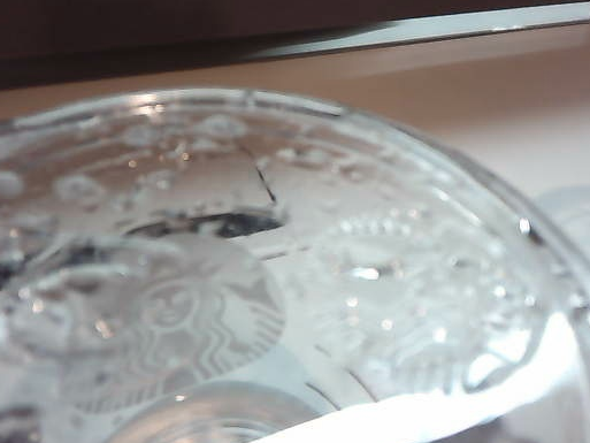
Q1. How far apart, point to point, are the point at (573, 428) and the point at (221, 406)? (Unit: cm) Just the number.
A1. 11.0

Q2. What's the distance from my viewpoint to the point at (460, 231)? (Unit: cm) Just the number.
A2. 22.4

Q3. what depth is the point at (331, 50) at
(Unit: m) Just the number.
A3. 0.345

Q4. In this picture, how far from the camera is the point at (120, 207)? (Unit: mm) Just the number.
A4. 221

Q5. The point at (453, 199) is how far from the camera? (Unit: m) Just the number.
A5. 0.239

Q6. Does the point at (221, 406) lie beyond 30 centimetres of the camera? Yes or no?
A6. No.

